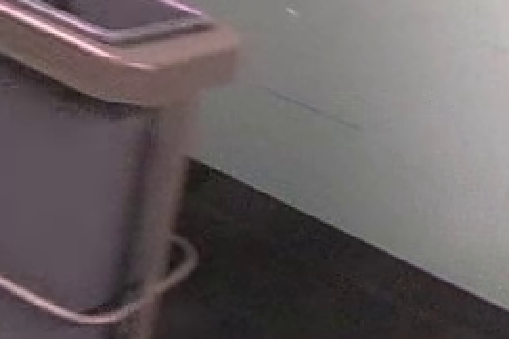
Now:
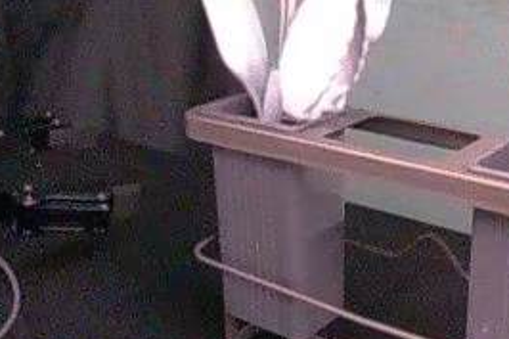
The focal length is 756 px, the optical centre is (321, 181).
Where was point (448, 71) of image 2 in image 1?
out of view
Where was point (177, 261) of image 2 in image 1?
out of view
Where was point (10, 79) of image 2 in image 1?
out of view
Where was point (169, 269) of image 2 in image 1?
out of view
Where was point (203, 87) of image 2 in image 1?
out of view
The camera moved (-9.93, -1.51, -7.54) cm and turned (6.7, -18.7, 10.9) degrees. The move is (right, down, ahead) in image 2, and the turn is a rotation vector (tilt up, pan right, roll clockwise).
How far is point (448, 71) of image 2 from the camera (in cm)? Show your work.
Same point in image 1: out of view, so can't triangulate
Depth ≈ 91.6 cm
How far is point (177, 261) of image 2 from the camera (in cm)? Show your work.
Same point in image 1: out of view, so can't triangulate
Depth ≈ 58.4 cm
